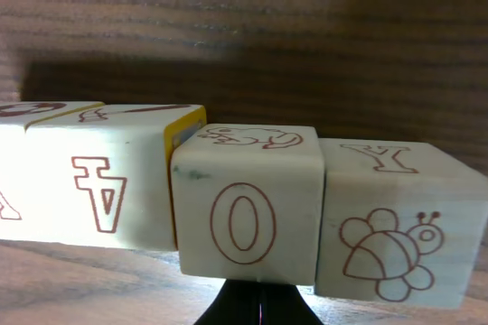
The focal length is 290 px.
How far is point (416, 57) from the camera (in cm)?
7.3
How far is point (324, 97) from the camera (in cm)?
7.9
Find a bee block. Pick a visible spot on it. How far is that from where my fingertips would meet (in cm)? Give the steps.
Where the fingertips would meet: at (253, 268), depth ≈ 9.5 cm
Bee block: at (408, 199), depth ≈ 5.5 cm
Ahead = object depth − fingertip depth = 5.5 − 9.5 = -4.0 cm
Right of the fingertips ≈ 2.9 cm
Down from the fingertips ≈ -2.8 cm
Total distance = √(ahead² + right² + down²) = √((-4.0)² + 2.9² + (-2.8)²) = 5.7 cm
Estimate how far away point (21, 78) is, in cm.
8.8
